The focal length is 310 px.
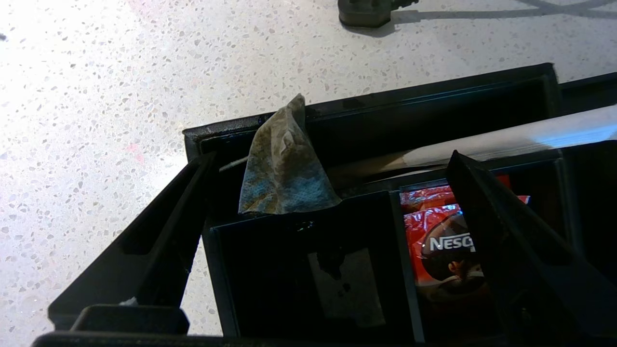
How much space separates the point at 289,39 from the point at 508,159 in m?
0.178

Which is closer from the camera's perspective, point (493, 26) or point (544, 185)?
point (544, 185)

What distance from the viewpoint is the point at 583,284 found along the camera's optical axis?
0.067 meters

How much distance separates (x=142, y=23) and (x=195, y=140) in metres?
0.177

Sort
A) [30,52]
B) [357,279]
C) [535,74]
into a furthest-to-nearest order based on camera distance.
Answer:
[30,52]
[357,279]
[535,74]

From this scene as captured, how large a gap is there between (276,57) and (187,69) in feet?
0.225

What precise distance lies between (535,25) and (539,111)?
6.46 inches

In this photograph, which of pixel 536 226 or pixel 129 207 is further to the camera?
pixel 129 207

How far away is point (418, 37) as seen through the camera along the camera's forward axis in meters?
0.246

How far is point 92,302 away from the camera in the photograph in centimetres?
6.2

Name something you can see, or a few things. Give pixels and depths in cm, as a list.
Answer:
- damp tea bag (284, 166): 11.1 cm
- black compartment tray (385, 111): 13.5 cm

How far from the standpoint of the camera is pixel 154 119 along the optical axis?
0.228 metres

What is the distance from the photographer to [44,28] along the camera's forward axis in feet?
0.782

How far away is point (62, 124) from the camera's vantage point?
0.225m

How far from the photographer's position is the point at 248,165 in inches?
4.65

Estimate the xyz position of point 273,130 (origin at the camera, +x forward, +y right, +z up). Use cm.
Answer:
(11.5, -1.4, 1.6)

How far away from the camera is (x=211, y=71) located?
9.29 inches

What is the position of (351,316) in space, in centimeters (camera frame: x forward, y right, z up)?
(18.9, 2.5, -8.7)
